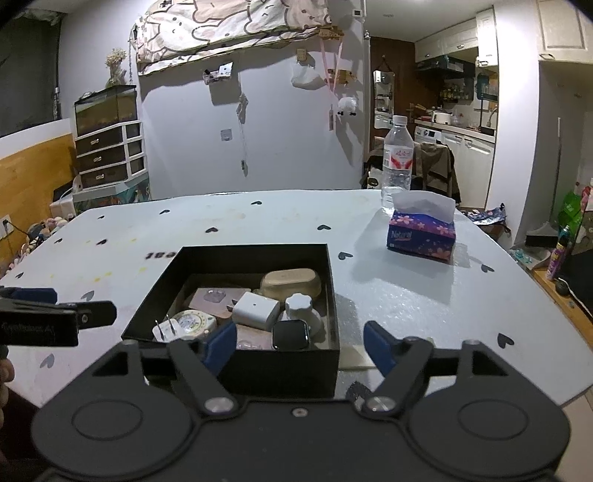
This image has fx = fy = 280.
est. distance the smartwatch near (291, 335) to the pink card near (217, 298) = 12.0 centimetres
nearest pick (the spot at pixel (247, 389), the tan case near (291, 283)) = the spot at pixel (247, 389)
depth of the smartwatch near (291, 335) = 26.1 centimetres
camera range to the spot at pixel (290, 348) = 24.6 centimetres
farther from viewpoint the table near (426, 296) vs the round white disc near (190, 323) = the table
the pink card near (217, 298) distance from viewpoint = 33.0 centimetres
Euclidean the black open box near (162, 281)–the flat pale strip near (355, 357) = 22.9 centimetres
